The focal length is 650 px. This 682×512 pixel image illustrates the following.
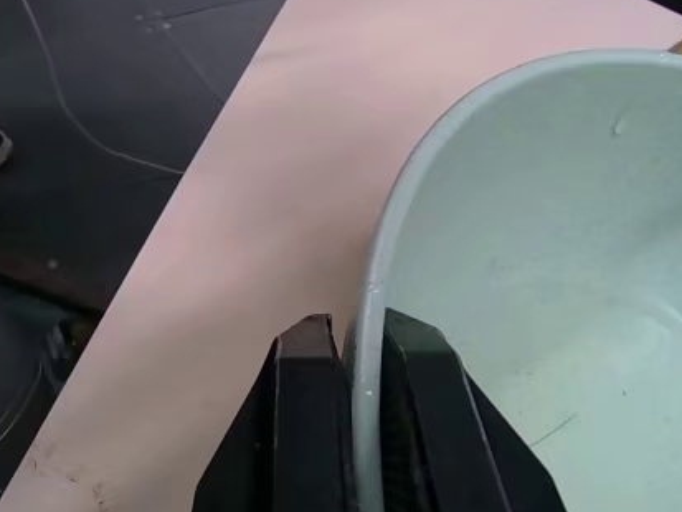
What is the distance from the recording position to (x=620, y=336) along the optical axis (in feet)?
0.463

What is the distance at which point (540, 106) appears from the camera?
4.23 inches

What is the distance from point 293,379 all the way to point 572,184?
0.261 ft

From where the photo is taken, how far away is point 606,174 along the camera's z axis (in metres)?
0.127

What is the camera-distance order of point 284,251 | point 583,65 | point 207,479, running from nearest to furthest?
point 207,479 → point 583,65 → point 284,251

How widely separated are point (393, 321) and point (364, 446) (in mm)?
17

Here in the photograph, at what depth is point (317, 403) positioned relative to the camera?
0.223 ft

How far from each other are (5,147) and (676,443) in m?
1.062

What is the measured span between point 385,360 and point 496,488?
21mm

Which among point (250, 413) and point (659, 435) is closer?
point (250, 413)

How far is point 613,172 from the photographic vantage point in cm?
12.8

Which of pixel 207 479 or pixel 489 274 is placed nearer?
pixel 207 479

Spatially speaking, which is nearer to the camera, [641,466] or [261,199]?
[641,466]

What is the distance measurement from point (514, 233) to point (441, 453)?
0.072 m

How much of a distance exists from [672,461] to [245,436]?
0.111 m

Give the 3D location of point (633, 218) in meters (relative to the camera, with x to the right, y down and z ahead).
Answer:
(0.061, -0.008, 0.137)

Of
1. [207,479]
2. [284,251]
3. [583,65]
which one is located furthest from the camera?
[284,251]

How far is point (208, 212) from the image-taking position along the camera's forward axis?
0.930 feet

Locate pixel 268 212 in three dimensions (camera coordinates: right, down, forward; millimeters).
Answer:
(-33, -20, 294)

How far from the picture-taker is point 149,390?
0.230m

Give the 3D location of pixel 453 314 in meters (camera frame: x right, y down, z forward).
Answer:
(0.021, 0.011, 0.124)

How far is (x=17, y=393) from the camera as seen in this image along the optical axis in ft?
1.435

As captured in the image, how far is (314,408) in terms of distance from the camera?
0.221 ft
